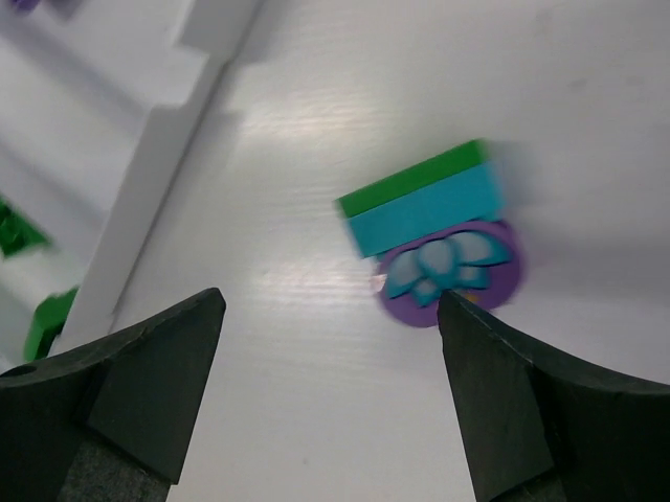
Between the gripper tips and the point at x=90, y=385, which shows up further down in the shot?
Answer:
In the shot, the point at x=90, y=385 appears further down.
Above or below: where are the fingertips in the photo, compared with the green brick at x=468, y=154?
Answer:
In the photo, the fingertips are below the green brick at x=468, y=154.
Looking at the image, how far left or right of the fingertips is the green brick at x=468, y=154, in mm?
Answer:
54 mm to the right to line up with the green brick at x=468, y=154.
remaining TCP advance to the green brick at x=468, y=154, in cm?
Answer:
Approx. 5.0 cm.
